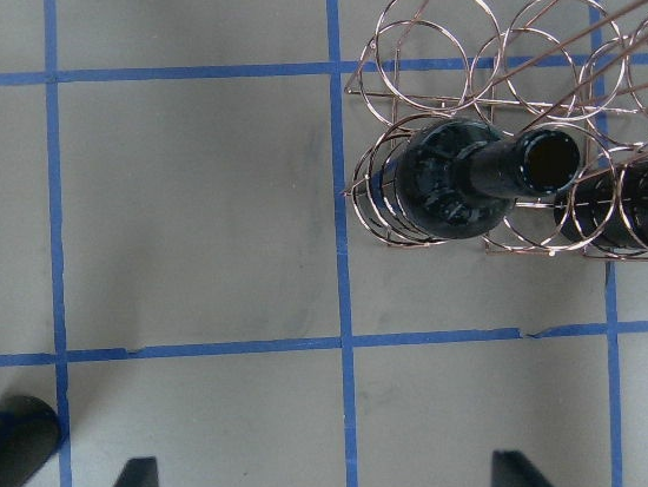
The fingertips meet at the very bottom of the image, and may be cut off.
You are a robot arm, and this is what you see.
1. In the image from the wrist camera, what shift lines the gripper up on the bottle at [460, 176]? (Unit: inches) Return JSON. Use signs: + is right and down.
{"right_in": 3.2, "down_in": -3.6}
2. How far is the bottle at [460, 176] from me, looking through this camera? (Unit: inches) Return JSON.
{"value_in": 11.2}
